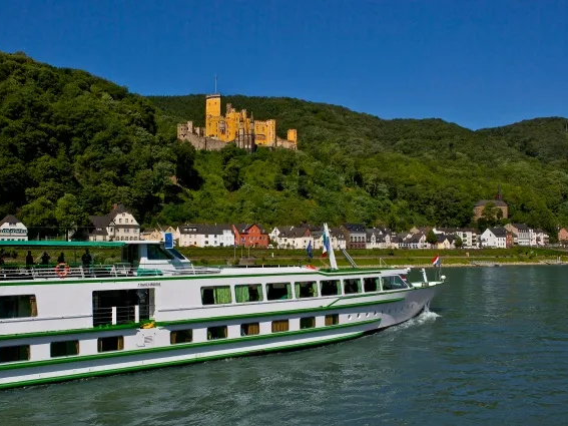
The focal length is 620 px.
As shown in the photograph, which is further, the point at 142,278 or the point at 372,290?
the point at 372,290

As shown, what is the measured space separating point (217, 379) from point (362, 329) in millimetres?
8252

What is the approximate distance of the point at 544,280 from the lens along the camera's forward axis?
6378cm

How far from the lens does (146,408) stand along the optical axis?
683 inches

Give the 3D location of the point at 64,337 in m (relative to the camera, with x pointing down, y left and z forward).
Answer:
(3.84, 6.77, 19.00)

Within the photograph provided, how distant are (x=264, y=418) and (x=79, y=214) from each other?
65.3 metres

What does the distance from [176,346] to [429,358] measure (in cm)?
946

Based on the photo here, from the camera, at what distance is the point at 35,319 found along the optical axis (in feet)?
61.0

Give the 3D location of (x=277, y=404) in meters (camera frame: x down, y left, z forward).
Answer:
(5.51, 0.18, 17.98)

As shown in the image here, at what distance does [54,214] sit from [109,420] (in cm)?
6408

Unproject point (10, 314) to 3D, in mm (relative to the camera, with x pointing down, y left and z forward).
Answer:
(3052, 8245, 18480)

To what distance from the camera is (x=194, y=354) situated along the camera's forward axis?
70.4 feet

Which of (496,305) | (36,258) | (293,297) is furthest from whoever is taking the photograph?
(36,258)

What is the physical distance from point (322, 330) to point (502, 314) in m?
15.6

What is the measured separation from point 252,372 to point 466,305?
22.1 m

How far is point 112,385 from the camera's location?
19.1 metres

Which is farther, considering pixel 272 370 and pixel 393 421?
pixel 272 370

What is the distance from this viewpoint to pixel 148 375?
20.3 meters

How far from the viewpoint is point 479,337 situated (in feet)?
92.1

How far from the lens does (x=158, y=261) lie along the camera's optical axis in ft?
75.1

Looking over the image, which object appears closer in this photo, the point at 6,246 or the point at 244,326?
the point at 6,246

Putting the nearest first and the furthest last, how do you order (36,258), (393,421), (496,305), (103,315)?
1. (393,421)
2. (103,315)
3. (496,305)
4. (36,258)

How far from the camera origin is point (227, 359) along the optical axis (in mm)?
22245
